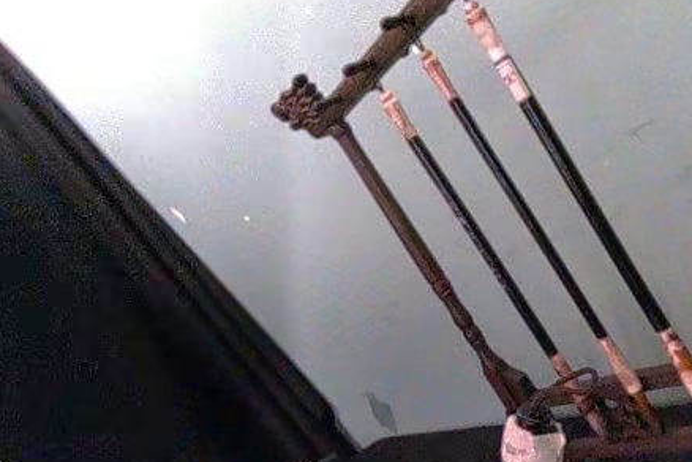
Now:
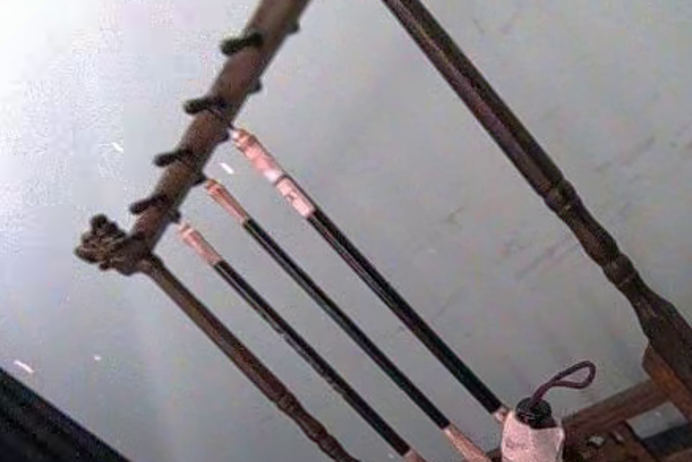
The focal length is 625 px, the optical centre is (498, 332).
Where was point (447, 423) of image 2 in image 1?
[605, 334]
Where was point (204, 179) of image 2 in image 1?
[421, 50]
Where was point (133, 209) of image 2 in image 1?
[345, 71]
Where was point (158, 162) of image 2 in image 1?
[384, 25]
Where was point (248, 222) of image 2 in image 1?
[455, 100]
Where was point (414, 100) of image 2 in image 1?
out of view
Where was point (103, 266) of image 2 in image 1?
[294, 126]
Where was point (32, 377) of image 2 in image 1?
[184, 226]
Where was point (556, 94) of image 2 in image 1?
out of view
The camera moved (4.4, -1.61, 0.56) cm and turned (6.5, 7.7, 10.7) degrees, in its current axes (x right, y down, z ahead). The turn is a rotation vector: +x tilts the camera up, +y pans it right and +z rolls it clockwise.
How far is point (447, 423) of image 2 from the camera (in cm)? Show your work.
In image 1: (605, 334)
Lens distortion: small
Corrected for the turn = (605, 334) rotated by (-6.5, -7.7, -10.7) degrees = (526, 392)
Parallax in x = 526 - 447 = 79 px
Pixels from centre = 526 - 498 = 28 px
Depth = (focal length × move right - pixels from centre × move ahead) / parallax = (625 × 4.4 - 28 × 0.56) / 79 = (2750 - 15.68) / 79 = 2734.32 / 79 = 34.6 cm
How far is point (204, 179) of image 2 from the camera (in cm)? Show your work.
In image 1: (421, 50)
Lens distortion: small
Corrected for the turn = (421, 50) rotated by (-6.5, -7.7, -10.7) degrees = (295, 150)
Parallax in x = 295 - 204 = 91 px
Pixels from centre = 295 - 498 = -203 px
Depth = (focal length × move right - pixels from centre × move ahead) / parallax = (625 × 4.4 - (-203) × 0.56) / 91 = (2750 - (-113.68)) / 91 = 2863.68 / 91 = 31.5 cm
